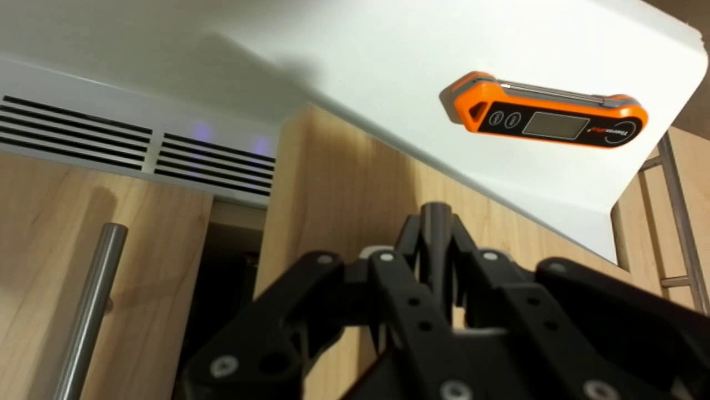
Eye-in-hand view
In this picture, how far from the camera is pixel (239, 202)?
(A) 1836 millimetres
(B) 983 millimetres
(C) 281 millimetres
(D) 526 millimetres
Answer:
(C) 281 millimetres
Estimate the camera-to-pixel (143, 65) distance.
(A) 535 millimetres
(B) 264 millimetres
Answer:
(B) 264 millimetres
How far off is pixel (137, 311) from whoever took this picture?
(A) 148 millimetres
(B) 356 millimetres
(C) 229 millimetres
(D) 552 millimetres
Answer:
(C) 229 millimetres
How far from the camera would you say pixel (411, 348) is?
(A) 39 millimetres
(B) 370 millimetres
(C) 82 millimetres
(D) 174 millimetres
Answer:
(C) 82 millimetres
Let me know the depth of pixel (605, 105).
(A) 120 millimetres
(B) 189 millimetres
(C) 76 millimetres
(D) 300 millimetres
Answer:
(D) 300 millimetres
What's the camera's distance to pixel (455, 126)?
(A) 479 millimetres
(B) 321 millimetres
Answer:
(B) 321 millimetres
